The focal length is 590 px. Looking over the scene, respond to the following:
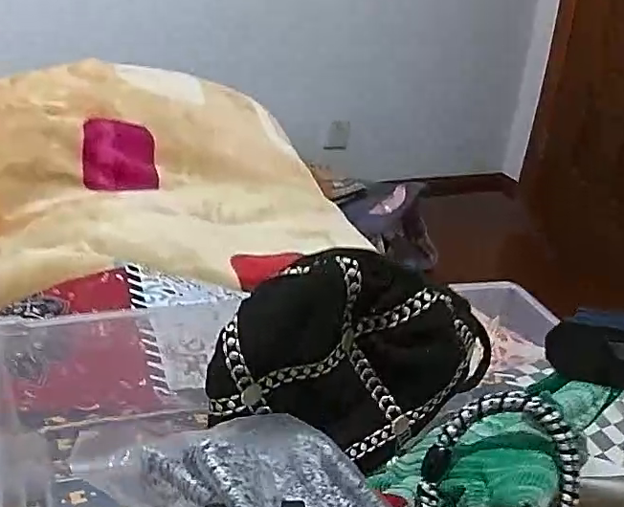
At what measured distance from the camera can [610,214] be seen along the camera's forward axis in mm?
1921

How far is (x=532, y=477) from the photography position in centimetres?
15.5

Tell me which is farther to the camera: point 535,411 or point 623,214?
point 623,214

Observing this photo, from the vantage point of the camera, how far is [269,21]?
1.530m

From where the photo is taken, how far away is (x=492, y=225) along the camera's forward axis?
6.786 ft

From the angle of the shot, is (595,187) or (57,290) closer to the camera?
(57,290)

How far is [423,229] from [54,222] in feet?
4.091

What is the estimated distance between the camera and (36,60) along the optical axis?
4.085 feet

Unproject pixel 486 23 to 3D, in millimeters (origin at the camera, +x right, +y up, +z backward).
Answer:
(623, 841, -1934)

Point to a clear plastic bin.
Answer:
(29, 426)

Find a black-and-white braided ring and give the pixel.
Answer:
[498, 502]

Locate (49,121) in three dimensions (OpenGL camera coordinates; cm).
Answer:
(-27.3, 15.1, -57.7)

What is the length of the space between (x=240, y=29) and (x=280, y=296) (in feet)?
4.716

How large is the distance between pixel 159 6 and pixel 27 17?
324 millimetres

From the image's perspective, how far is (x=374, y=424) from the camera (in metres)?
0.240

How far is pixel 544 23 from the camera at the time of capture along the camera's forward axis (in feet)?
6.622

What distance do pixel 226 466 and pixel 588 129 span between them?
7.062ft

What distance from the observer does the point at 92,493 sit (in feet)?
0.715

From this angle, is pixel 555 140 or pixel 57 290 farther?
pixel 555 140
